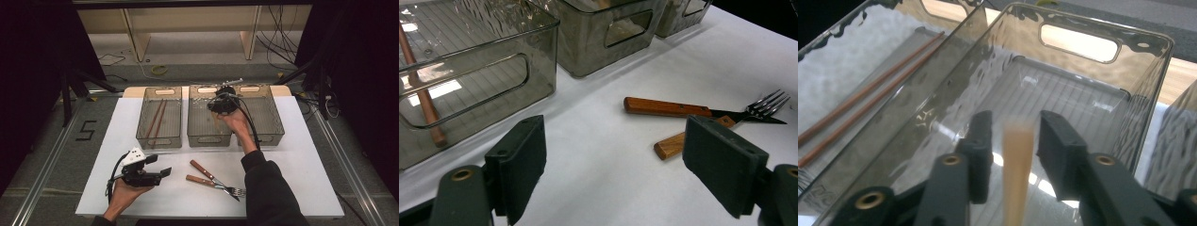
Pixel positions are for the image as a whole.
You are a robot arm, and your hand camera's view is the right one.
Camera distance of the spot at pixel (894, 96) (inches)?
6.9 in.
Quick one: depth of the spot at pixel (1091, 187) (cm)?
6.4 cm.
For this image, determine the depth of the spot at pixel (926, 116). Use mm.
176 mm.
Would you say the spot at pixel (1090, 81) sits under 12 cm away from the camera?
No.
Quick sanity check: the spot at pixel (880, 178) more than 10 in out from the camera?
No.
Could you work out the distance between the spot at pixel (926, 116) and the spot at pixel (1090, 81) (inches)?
7.5 in.
